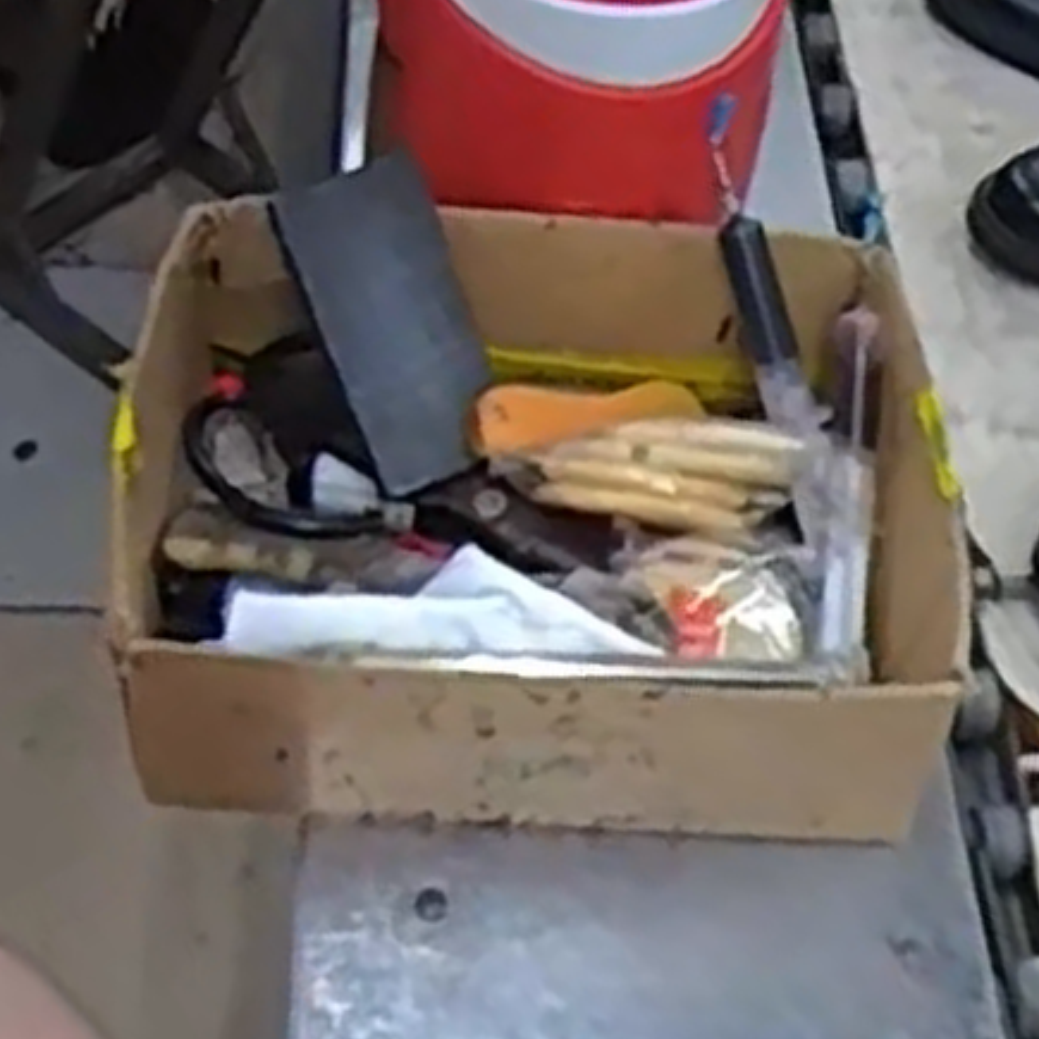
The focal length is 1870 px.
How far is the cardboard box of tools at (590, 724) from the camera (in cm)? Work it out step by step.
Opposite edges: (109, 520), (965, 520)
Real size: about 31.0 cm
Apparent size = 965 - 109 = 856 px
Depth = focal length * real size / apparent size = 1870 * 31.0 / 856 = 67.7 cm
